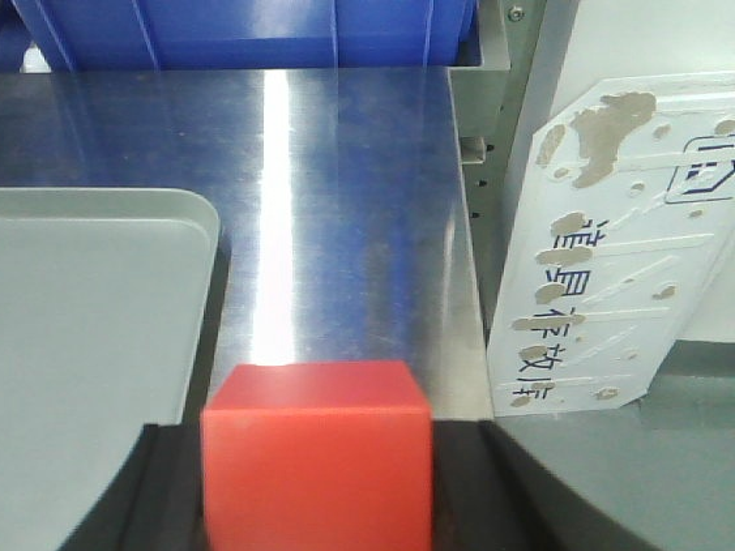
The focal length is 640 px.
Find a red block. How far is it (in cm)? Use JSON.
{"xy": [317, 503], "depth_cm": 9.3}
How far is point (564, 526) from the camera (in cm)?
7.9
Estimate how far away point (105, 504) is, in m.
0.091
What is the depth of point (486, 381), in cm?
30.4
